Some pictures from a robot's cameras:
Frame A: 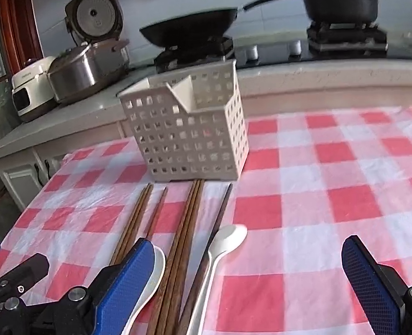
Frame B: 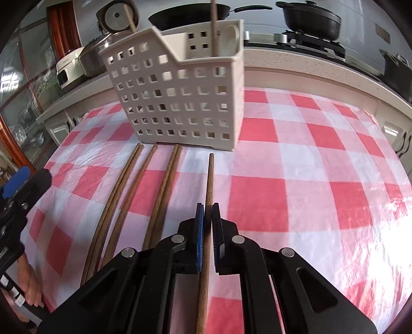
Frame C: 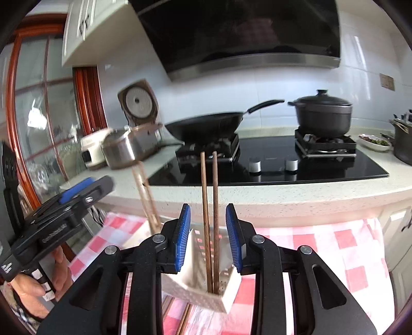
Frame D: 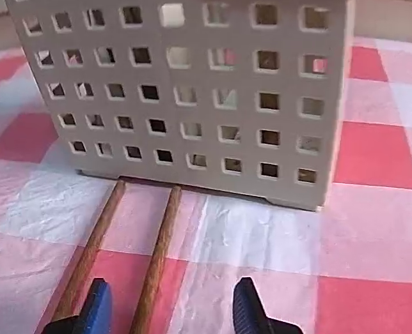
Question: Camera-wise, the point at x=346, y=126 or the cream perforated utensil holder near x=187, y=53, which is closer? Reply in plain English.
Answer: The cream perforated utensil holder near x=187, y=53 is closest.

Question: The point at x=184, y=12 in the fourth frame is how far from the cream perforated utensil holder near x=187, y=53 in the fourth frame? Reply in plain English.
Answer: Estimated: 0.019 m.

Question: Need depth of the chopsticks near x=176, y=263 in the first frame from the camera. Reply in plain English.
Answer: The depth is 0.252 m.

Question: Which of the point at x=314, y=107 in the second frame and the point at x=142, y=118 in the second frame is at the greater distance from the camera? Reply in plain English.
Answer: The point at x=314, y=107 in the second frame is the farther one.

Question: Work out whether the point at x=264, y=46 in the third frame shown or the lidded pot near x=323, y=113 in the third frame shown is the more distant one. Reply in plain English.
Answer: My answer is the point at x=264, y=46 in the third frame shown.

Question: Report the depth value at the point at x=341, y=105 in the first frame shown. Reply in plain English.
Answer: It's roughly 0.470 m from the lens.

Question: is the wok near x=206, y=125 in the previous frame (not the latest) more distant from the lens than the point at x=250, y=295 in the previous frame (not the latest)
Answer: yes

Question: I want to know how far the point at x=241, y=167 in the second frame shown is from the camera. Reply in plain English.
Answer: Close to 0.170 m.

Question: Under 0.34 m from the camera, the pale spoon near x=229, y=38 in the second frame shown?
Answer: yes

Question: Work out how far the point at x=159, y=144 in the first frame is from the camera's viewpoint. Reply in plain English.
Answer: The depth is 0.360 m.

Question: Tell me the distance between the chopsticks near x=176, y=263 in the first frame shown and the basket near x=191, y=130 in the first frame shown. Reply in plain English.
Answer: Roughly 0.164 m.

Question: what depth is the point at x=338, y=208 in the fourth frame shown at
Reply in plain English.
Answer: Close to 0.187 m.

